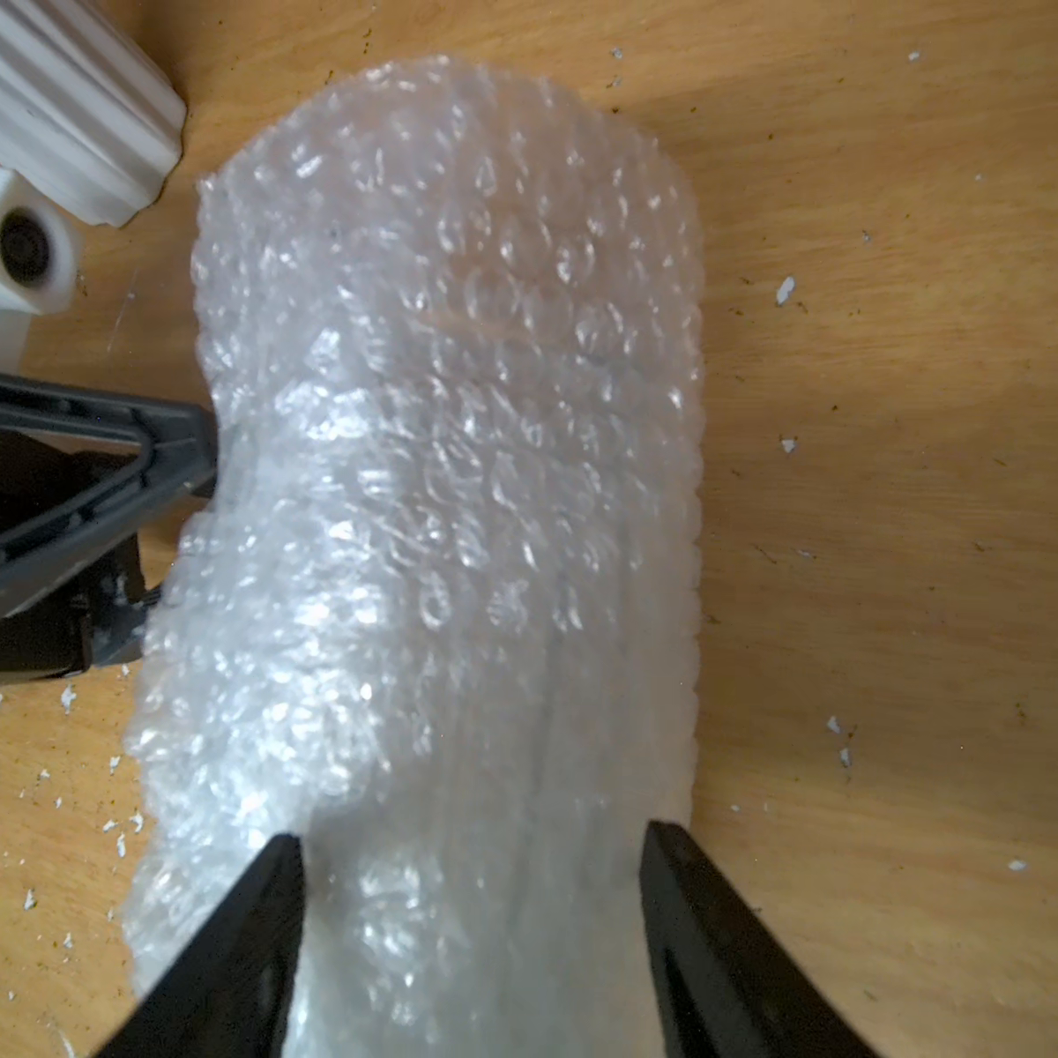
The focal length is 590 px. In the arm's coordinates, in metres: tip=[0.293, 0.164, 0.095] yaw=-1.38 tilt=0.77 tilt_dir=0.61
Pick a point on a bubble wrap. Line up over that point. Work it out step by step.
Bubble wrap: pixel (414, 689)
Where the gripper would land: (574, 775)
Offset right in the picture ≈ -0.007 m
Offset up in the picture ≈ 0.025 m
Picture right, in the arm's axes = (cos(yaw), sin(yaw)) = (cos(-1.38), sin(-1.38)) = (0.190, -0.982)
Picture up, in the arm's axes = (-sin(yaw), cos(yaw)) = (0.982, 0.190)
Move = offset right × picture right + offset up × picture up = -0.007 × (0.190, -0.982) + 0.025 × (0.982, 0.190) = (0.023, 0.012) m
Target = tip + move = (0.293, 0.164) + (0.023, 0.012) = (0.316, 0.176) m
Distance to move = √(0.023² + 0.012²) = 0.026 m
Lined up already (within 0.02 m)? 0.026 ≥ 0.02, so no
